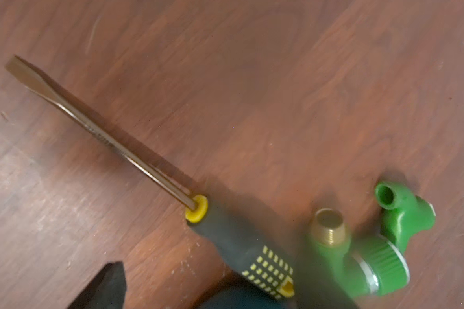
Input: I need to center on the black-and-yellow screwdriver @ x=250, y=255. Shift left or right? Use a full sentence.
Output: The side of the gripper that the black-and-yellow screwdriver @ x=250, y=255 is on is the right.
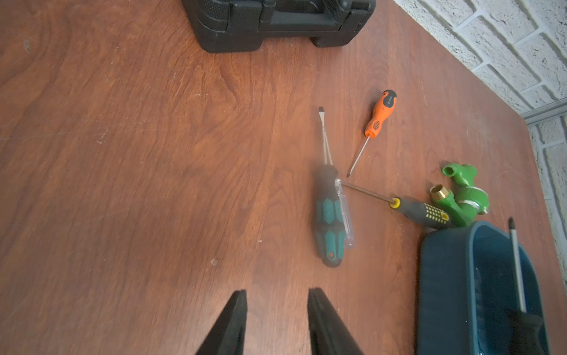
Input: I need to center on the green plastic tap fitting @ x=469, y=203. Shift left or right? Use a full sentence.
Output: The side of the gripper that the green plastic tap fitting @ x=469, y=203 is on is the right.
